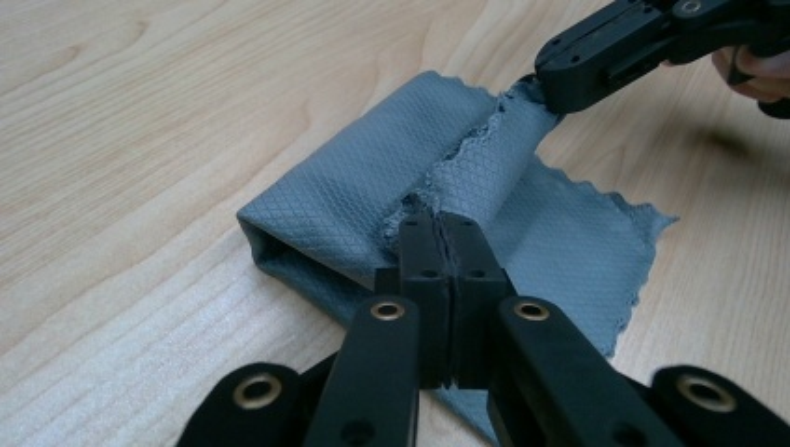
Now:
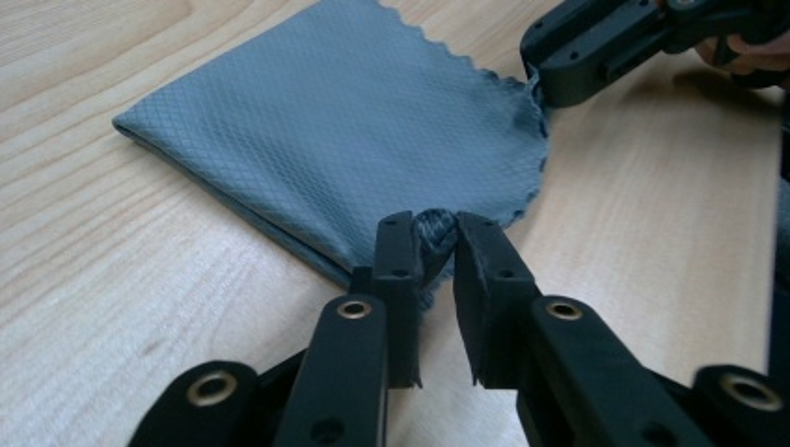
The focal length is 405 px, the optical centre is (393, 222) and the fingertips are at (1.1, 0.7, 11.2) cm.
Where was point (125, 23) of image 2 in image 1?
[254, 140]
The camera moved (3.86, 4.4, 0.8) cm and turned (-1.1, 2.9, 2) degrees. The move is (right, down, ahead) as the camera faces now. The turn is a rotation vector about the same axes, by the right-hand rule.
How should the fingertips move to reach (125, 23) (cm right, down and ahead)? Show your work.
In image 1: (254, 140)
Lens distortion: small
Corrected for the turn = (254, 140) rotated by (1.1, -2.9, -2) degrees = (227, 136)
Disparity in y = 136 - 23 = 113 px
Pixels from centre = 136 - 222 = -86 px
Depth = (focal length * move down - pixels from centre * move ahead) / disparity = (405 * 4.4 - (-86) * 0.8) / 113 = (1782 - (-68.8)) / 113 = 1850.8 / 113 = 16.4 cm
Right of the camera ~ -11.0 cm
Down from the camera ~ -8.2 cm
Offset = (right, down, depth) - fingertips = (-11.0, -8.2, 16.4) - (1.1, 0.7, 11.2) = (-12.1, -8.9, 5.2) cm
Is that point where the fingertips would close? no
